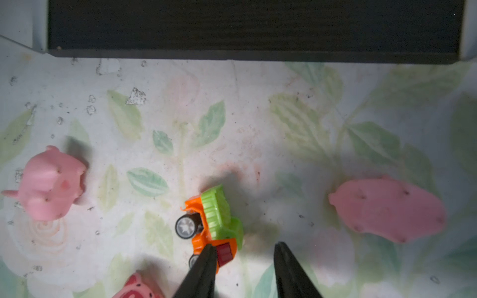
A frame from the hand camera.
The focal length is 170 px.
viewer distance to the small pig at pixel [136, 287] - 12.2 centimeters
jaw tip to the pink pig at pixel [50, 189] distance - 13.8 centimeters
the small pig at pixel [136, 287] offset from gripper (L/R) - left 7.6 centimeters
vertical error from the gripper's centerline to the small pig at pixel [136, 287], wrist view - down 4.7 centimeters
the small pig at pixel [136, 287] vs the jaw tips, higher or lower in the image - lower
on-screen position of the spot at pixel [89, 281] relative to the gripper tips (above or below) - below
